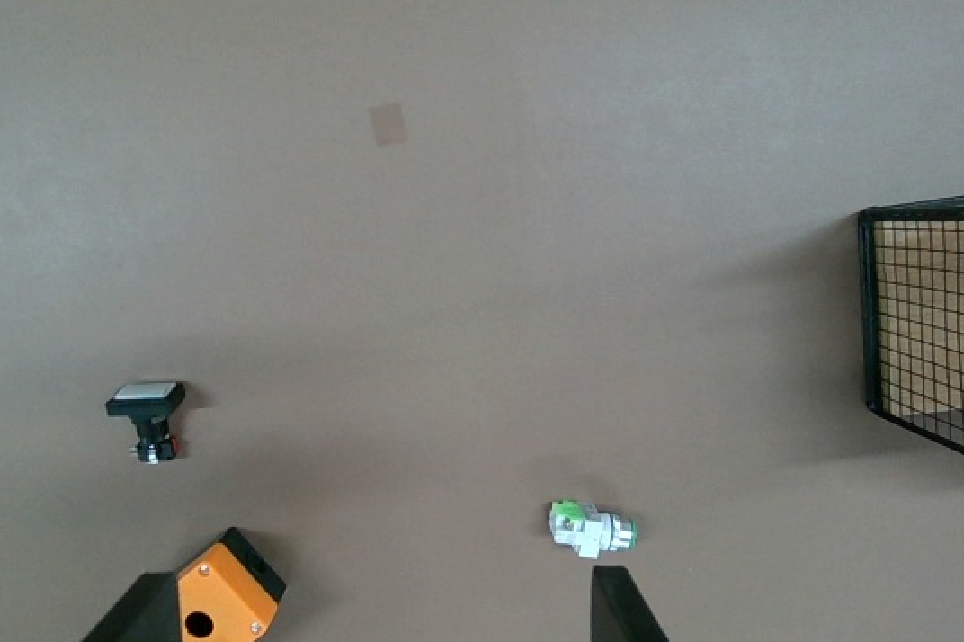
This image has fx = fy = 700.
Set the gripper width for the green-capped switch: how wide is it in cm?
The green-capped switch is roughly 3.7 centimeters across.
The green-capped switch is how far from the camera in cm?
The distance from the camera to the green-capped switch is 52.9 centimeters.
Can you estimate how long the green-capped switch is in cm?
At full length, the green-capped switch measures close to 6.8 centimeters.
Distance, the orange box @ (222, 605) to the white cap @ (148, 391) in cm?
The real-world distance between the orange box and the white cap is approximately 17.1 centimeters.
